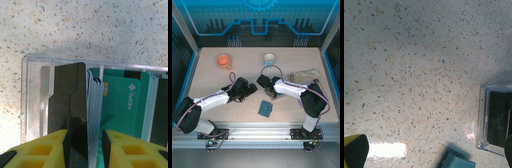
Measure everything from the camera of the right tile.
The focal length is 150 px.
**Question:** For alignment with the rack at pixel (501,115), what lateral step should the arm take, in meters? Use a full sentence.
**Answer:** The left-right offset of the rack at pixel (501,115) with respect to the end effector is 0.095 m right.

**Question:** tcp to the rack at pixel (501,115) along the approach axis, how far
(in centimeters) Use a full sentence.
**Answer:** Along the gripper's pointing direction, the rack at pixel (501,115) lies ahead of the fingertips by 10.5 cm.

